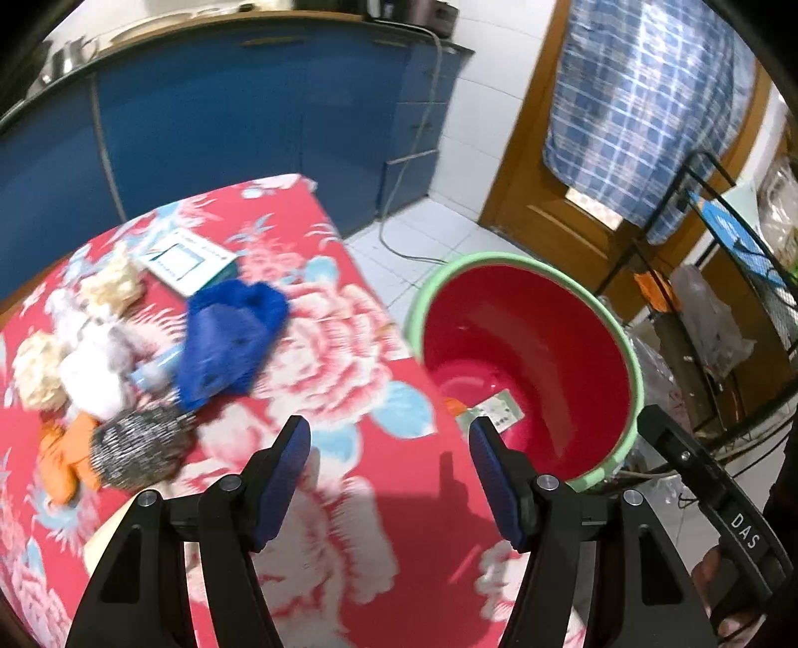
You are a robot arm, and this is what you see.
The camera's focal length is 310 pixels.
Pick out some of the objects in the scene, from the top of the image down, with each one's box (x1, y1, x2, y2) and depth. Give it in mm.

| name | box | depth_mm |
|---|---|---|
| wooden door | [480, 0, 770, 319] | 1136 |
| blue cabinet | [301, 27, 410, 236] | 816 |
| red bucket | [407, 254, 642, 490] | 408 |
| blue cloth | [176, 279, 288, 411] | 156 |

